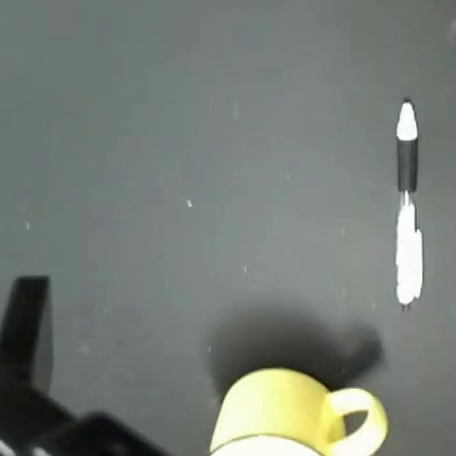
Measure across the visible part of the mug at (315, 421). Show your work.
Actual size ≈ 11.2 cm
Endpoints: (214, 428), (386, 417)
Size in pixels = √((386 - 214)² + (428 - 417)²) = 172 px
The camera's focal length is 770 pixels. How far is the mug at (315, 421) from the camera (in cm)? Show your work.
Distance = focal length × actual size / size in pixels = 770 × 11.2 / 172 = 50.1 cm
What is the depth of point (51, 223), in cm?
55.3
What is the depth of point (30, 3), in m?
0.494
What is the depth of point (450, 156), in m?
0.462
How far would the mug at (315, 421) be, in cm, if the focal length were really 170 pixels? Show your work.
Distance = focal length × actual size / size in pixels = 170 × 11.2 / 172 = 11.1 cm
